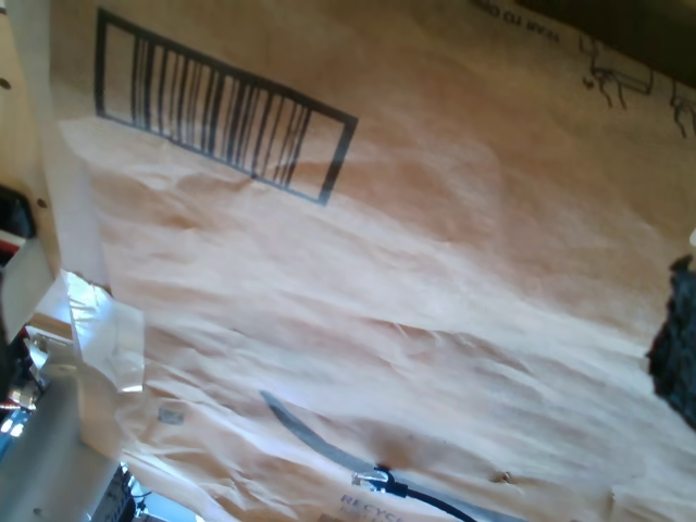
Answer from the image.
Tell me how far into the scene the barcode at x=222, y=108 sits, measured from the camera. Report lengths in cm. approximately 17.8 cm
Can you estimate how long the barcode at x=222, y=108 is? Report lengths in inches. approximately 2.8 in
